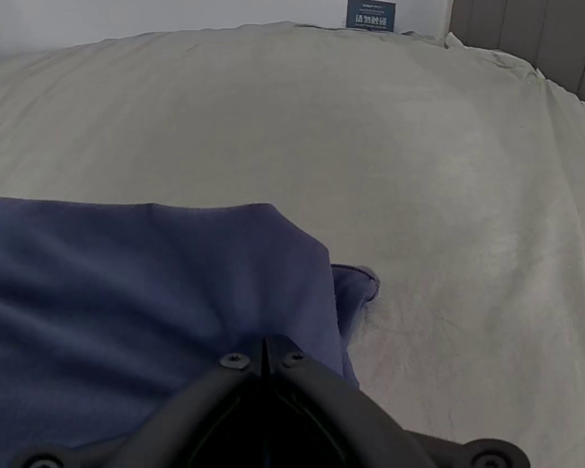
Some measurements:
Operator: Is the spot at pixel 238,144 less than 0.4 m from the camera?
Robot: Yes
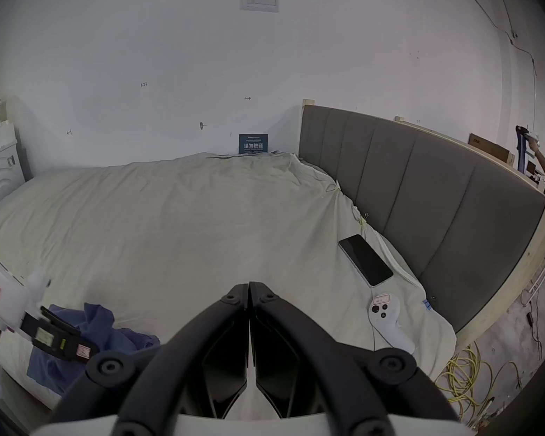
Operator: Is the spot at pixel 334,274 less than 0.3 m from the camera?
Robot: No
